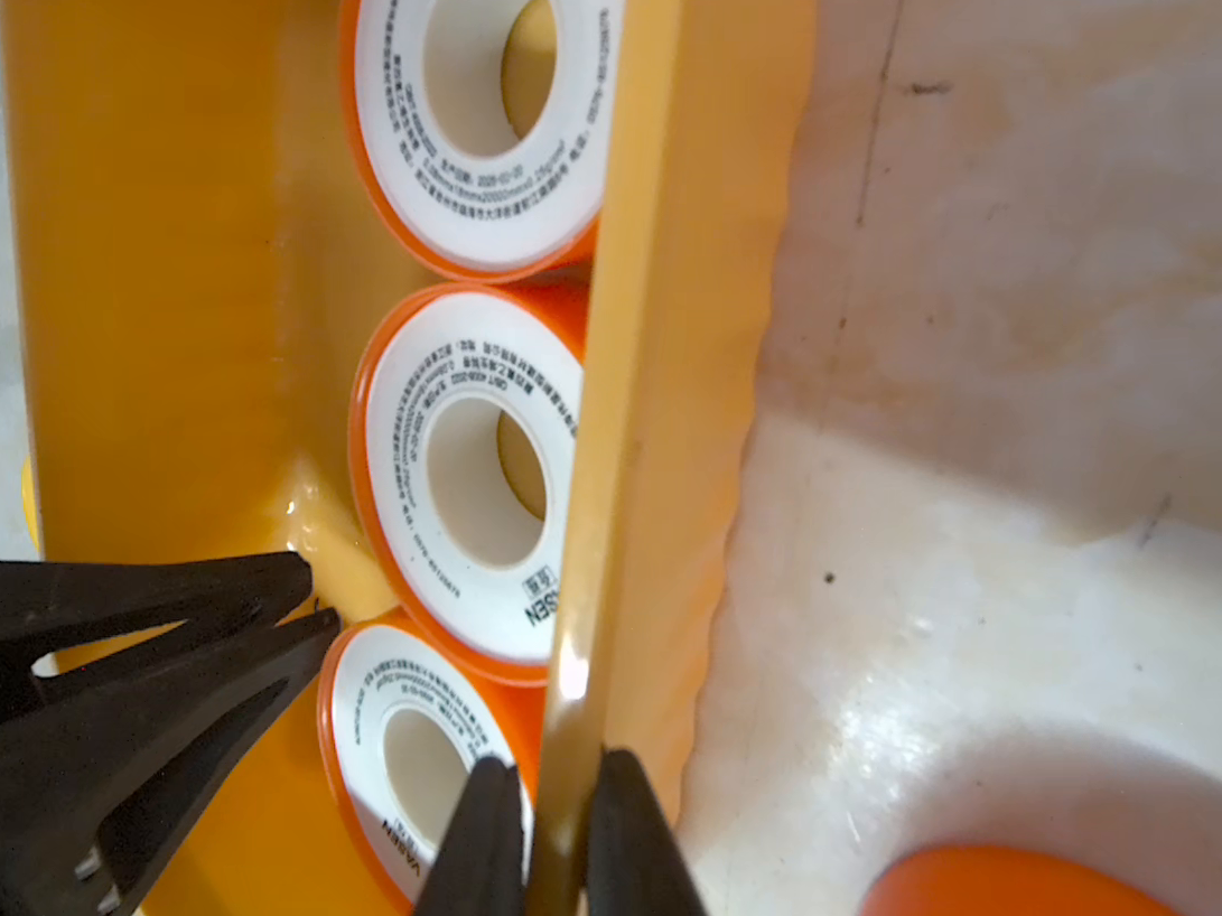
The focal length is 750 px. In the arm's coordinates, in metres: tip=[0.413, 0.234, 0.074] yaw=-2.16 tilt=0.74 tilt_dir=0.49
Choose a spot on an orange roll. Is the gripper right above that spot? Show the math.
Orange roll: at (411, 719)
Going straight down, the gripper lands at: (681, 692)
Gap right in the image ≈ -0.072 m
Gap up in the image ≈ -0.035 m
Image right, in the arm's axes = (cos(yaw), sin(yaw)) = (cos(-2.16), sin(-2.16)) = (-0.556, -0.831)
Image up, in the arm's axes = (-sin(yaw), cos(yaw)) = (0.831, -0.556)
Move = gap right × image right + gap up × image up = -0.072 × (-0.556, -0.831) + (-0.035) × (0.831, -0.556) = (0.011, 0.079) m
New position = tip + move = (0.413, 0.234) + (0.011, 0.079) = (0.424, 0.313) m
Length of the move = √(0.011² + 0.079²) = 0.080 m
Lined up (within 0.02 m)? 0.080 ≥ 0.02, so no
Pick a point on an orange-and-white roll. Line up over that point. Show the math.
Orange-and-white roll: at (463, 435)
Going straight down, the gripper lands at: (681, 692)
Gap right in the image ≈ -0.056 m
Gap up in the image ≈ 0.029 m
Image right, in the arm's axes = (cos(yaw), sin(yaw)) = (cos(-2.16), sin(-2.16)) = (-0.556, -0.831)
Image up, in the arm's axes = (-sin(yaw), cos(yaw)) = (0.831, -0.556)
Move = gap right × image right + gap up × image up = -0.056 × (-0.556, -0.831) + 0.029 × (0.831, -0.556) = (0.055, 0.030) m
New position = tip + move = (0.413, 0.234) + (0.055, 0.030) = (0.468, 0.264) m
Length of the move = √(0.055² + 0.030²) = 0.063 m
Lined up before moving (within 0.02 m)? 0.063 ≥ 0.02, so no
